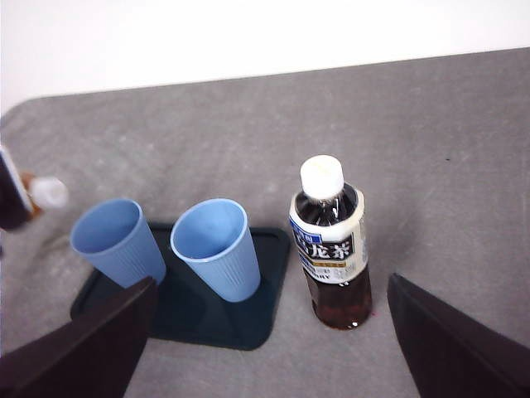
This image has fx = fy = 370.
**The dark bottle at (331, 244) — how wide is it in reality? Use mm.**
About 56 millimeters.

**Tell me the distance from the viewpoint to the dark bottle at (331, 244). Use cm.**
I'd say 28.6 centimeters.

